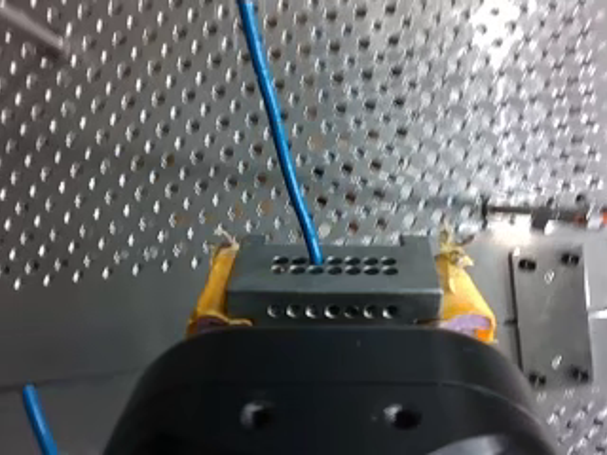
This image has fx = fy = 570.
the spot at 577,436 z-depth = 40 cm
the spot at 19,277 depth (from camera) = 40 cm
depth of the spot at 0,226 = 40 cm
the spot at 74,266 z-depth = 40 cm
the spot at 587,201 distance from viewpoint = 39 cm
measured depth of the spot at 207,177 = 39 cm
